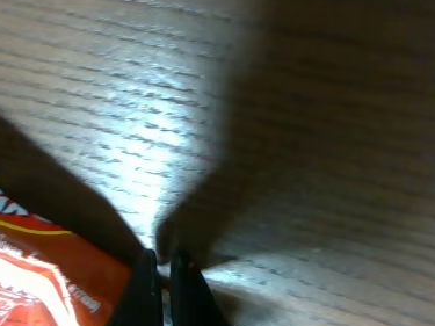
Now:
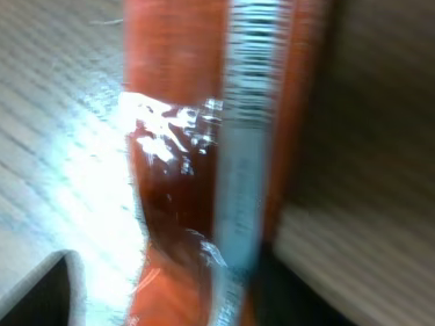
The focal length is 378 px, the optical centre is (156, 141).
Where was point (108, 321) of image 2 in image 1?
out of view
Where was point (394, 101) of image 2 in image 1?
[67, 181]
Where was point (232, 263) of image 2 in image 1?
out of view
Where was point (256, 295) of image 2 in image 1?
on the gripper
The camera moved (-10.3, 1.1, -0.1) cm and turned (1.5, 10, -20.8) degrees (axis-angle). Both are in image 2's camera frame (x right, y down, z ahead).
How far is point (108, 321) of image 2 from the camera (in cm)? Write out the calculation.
Same point in image 1: out of view, so can't triangulate
Depth ~ 13.9 cm
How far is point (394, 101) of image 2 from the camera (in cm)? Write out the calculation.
Same point in image 1: (67, 181)
Lens distortion: small
Corrected for the turn = (67, 181) rotated by (-1.5, -10, 20.8) degrees = (-16, 145)
Parallax in x = -16 - 394 = -410 px
Pixels from centre = -16 - 156 = -172 px
Depth = (focal length * move right - pixels from centre * move ahead) / parallax = (378 * (-10.3) - (-172) * (-0.1)) / (-410) = (-3893.4 - 17.2) / (-410) = -3910.6 / (-410) = 9.5 cm
